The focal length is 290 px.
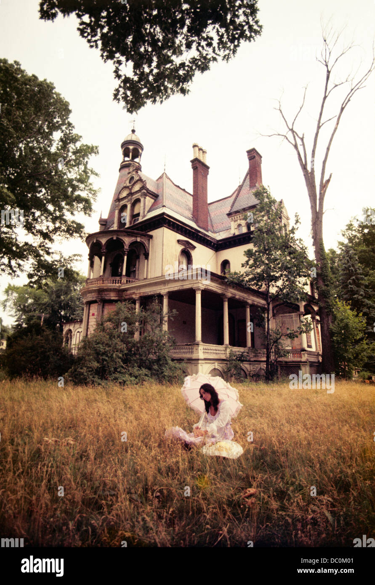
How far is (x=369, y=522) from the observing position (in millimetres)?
2609

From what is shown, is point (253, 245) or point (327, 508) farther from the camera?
point (253, 245)

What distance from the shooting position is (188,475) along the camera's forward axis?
338 centimetres

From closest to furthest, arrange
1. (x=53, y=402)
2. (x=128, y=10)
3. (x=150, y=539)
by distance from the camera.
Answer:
(x=150, y=539), (x=128, y=10), (x=53, y=402)

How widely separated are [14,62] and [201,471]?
16.8 meters

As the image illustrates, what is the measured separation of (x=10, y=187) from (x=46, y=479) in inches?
548

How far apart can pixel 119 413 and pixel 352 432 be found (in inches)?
180

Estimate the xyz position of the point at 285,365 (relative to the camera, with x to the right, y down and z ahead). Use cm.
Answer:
(658, 485, 1939)

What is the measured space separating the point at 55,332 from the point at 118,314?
206 inches

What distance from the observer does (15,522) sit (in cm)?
238

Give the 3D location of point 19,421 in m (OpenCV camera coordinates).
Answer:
(-3.20, 2.45, 5.52)

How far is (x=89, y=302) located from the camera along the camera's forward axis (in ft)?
68.3

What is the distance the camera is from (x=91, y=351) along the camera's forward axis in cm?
1180

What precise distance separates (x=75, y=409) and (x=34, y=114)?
13.5m

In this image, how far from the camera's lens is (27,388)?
388 inches

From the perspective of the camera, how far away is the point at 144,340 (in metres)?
13.2

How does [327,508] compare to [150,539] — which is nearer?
[150,539]

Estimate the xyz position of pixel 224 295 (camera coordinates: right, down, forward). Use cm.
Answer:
(226, 19, 1753)

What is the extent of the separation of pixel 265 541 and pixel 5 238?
16151 millimetres

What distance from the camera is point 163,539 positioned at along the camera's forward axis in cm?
233

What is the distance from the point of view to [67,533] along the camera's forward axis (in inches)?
94.1

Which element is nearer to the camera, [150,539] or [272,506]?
[150,539]

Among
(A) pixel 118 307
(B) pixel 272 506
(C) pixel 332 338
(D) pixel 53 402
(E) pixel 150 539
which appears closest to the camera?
(E) pixel 150 539
